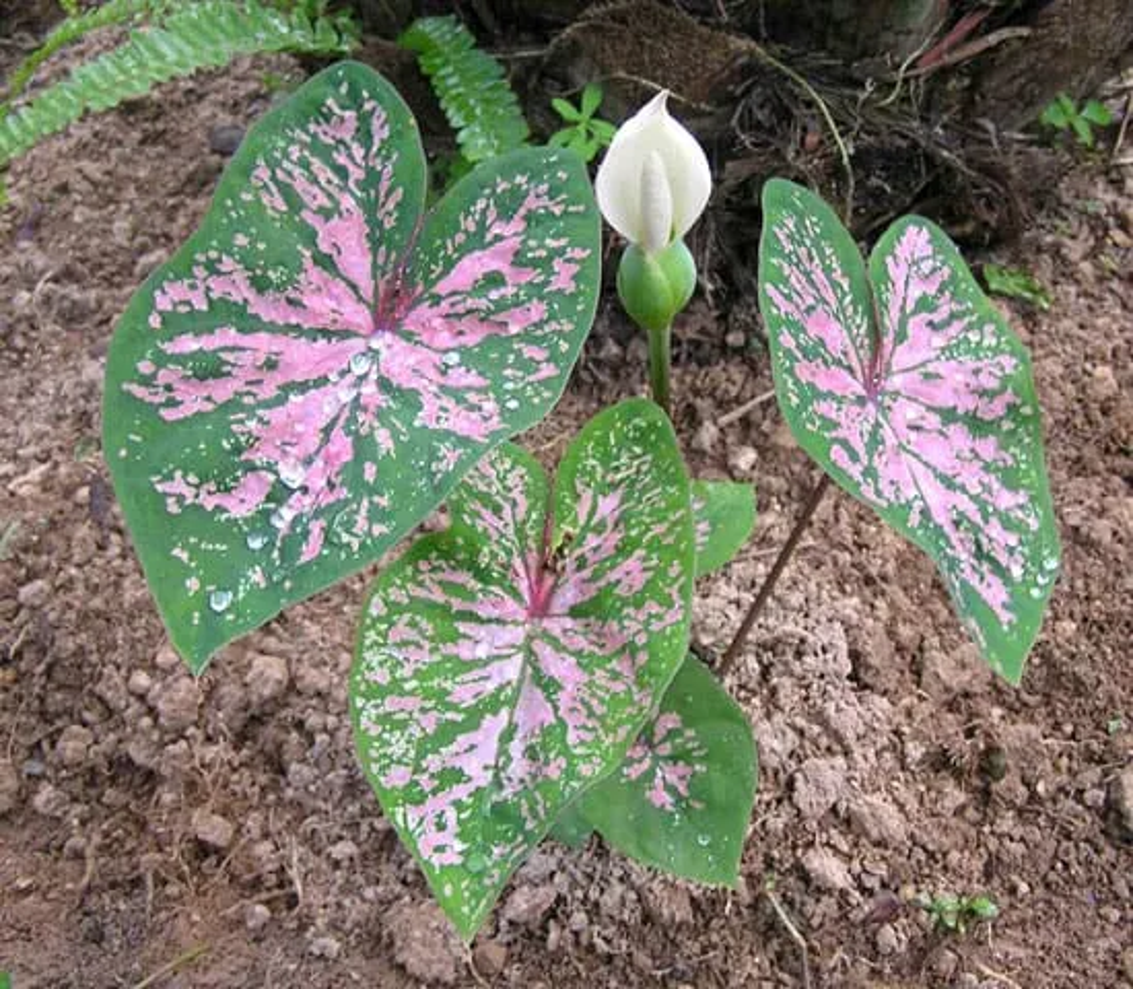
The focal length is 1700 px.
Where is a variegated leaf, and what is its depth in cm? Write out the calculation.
Location: (336, 351)
Edges: (151, 586), (530, 149)
Size in pixels = sqrt((530 - 151)**2 + (586 - 149)**2) = 578 px
True size ~ 18.2 cm
Distance from the camera = focal length * true size / size in pixels = 1700 * 18.2 / 578 = 53.5 cm
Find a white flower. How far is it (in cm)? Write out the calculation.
Location: (654, 178)
Edges: (649, 252), (658, 93)
Size in pixels = sqrt((658 - 649)**2 + (252 - 93)**2) = 159 px
True size ~ 5.2 cm
Distance from the camera = focal length * true size / size in pixels = 1700 * 5.2 / 159 = 55.6 cm
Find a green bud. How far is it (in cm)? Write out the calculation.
Location: (656, 285)
Edges: (637, 324), (676, 242)
Size in pixels = sqrt((676 - 637)**2 + (324 - 242)**2) = 91 px
True size ~ 3.1 cm
Distance from the camera = focal length * true size / size in pixels = 1700 * 3.1 / 91 = 57.9 cm
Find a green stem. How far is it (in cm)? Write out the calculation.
Location: (660, 365)
Edges: (660, 330), (666, 415)
Size in pixels = sqrt((666 - 660)**2 + (415 - 330)**2) = 85 px
True size ~ 3.0 cm
Distance from the camera = focal length * true size / size in pixels = 1700 * 3.0 / 85 = 60.0 cm
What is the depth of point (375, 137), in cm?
56.4
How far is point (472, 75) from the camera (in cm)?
80.4
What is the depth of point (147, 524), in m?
0.501
